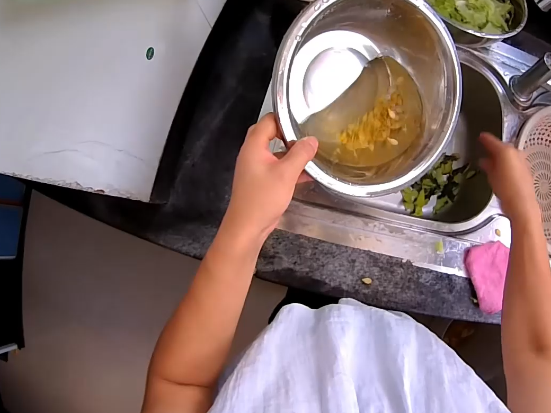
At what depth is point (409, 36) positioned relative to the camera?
0.335 metres

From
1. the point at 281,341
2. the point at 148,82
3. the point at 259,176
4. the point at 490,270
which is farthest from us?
the point at 490,270

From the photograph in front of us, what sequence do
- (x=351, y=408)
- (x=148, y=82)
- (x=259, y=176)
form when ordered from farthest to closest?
(x=148, y=82) → (x=259, y=176) → (x=351, y=408)

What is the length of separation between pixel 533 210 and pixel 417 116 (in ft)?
0.660

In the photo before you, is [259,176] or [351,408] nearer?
[351,408]

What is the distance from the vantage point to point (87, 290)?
2.141 meters

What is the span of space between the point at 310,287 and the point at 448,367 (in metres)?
0.257

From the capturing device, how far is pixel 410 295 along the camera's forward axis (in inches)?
18.40

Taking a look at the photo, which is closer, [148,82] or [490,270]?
[148,82]

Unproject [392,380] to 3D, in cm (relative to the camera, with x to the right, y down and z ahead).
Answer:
(9.8, 16.3, 25.5)

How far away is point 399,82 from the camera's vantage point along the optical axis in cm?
40.2

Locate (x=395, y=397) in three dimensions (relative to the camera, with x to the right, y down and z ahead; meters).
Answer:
(0.092, 0.166, 0.229)

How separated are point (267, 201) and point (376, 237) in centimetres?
25.8

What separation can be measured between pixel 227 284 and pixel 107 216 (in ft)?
1.261

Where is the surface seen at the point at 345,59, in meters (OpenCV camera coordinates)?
(0.109, -0.243, 0.491)

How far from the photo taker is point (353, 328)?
1.113ft

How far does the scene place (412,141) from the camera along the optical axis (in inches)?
15.67

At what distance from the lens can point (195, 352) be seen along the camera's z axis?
29.1 cm

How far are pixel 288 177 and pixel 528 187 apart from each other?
1.029 ft

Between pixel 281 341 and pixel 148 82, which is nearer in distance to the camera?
pixel 281 341

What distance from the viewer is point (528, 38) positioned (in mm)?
458

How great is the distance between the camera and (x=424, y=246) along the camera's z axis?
46.0 cm

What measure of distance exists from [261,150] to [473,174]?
517 mm
